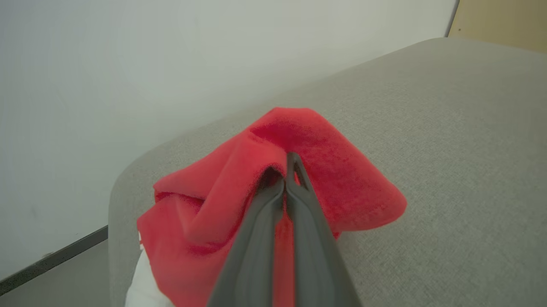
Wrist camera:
Find the distance between the spot at pixel (251, 46) and the camera.
1) 12.3 cm
2) 5.8 cm
3) 55.2 cm
4) 26.0 cm
=> 3
Report the point-to-point distance between the spot at pixel (102, 206) and the grey seat at (448, 128).
1) 83.5 cm
2) 41.8 cm
=> 1
Estimate the distance from the camera to the spot at pixel (70, 164).
1) 309.2 cm
2) 91.3 cm
3) 168.0 cm
4) 49.7 cm
=> 4
Which sits in front relative to the camera, the grey seat at (448, 128) or the spot at pixel (105, 31)?
1) the grey seat at (448, 128)
2) the spot at pixel (105, 31)
=> 1
